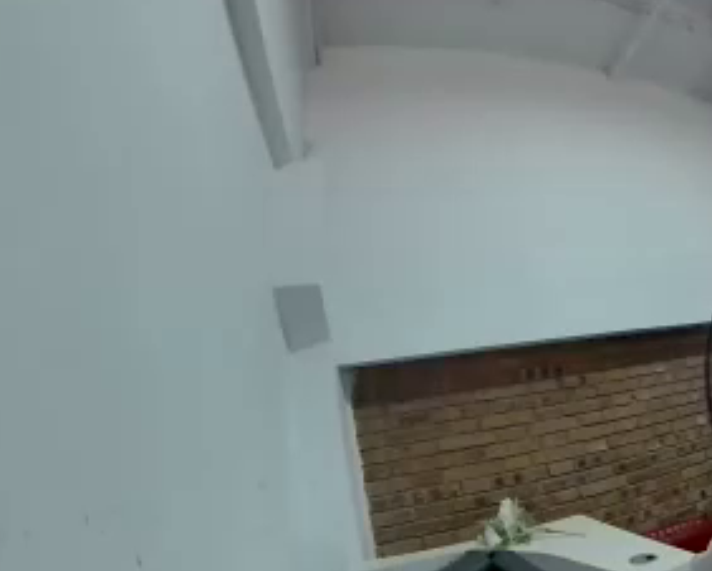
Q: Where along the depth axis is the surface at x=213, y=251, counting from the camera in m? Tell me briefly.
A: I'd say 0.84 m.
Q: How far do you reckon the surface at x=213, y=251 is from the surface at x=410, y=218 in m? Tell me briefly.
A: Best guess: 0.90 m.
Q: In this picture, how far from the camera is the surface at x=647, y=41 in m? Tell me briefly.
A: Looks like 1.83 m.
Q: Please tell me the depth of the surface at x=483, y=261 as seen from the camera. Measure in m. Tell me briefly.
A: 1.46 m, roughly.
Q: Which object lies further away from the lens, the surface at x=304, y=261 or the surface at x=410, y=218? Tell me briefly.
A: The surface at x=410, y=218, it's more distant.
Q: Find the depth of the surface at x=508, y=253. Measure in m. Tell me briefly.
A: It's about 1.47 m away.
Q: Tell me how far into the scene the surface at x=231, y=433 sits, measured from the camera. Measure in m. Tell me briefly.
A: 0.74 m or so.
